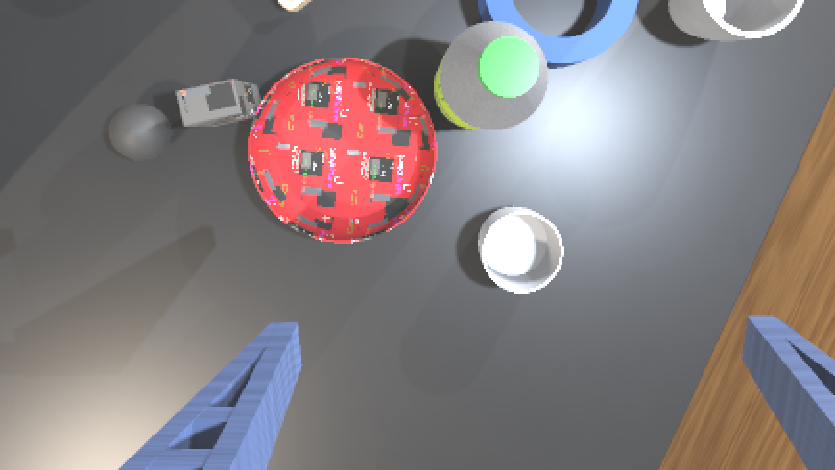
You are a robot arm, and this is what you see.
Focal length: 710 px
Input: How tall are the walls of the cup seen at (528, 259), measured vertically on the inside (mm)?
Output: 44mm
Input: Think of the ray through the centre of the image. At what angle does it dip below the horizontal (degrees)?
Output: 81 degrees
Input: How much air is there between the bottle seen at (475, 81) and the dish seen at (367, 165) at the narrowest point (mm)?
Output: 10mm
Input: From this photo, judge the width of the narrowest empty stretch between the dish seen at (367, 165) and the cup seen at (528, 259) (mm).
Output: 51mm
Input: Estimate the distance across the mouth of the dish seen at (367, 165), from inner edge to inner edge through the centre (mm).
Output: 129mm
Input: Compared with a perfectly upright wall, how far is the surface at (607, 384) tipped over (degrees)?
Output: 90 degrees
